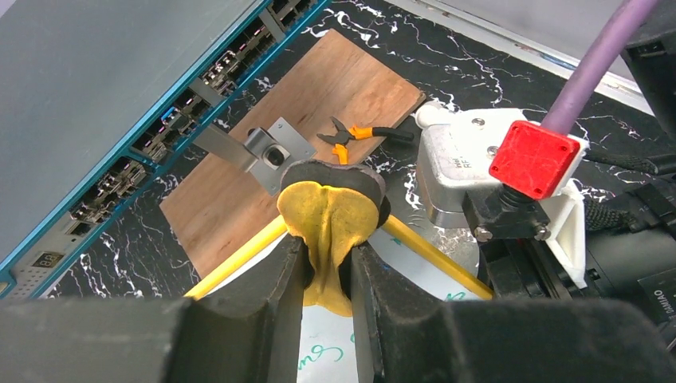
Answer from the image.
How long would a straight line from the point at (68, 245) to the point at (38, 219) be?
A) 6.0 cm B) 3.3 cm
B
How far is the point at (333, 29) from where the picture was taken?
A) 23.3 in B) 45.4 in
A
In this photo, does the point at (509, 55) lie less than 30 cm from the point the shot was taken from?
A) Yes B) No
B
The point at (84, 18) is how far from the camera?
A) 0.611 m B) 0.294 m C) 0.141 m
B
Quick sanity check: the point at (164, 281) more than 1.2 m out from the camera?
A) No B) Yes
A
